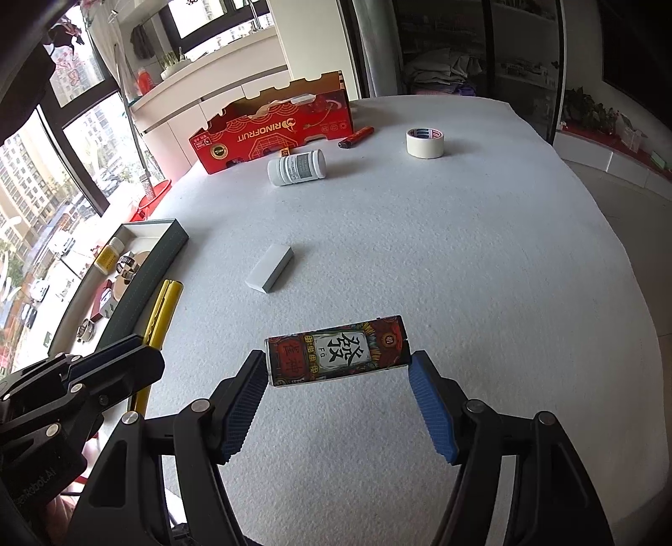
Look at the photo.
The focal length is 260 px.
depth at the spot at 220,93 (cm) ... 94.4
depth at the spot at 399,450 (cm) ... 13.5
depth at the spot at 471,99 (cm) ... 42.7
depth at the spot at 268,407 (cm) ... 16.7
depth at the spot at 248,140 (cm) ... 37.9
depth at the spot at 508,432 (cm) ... 6.1
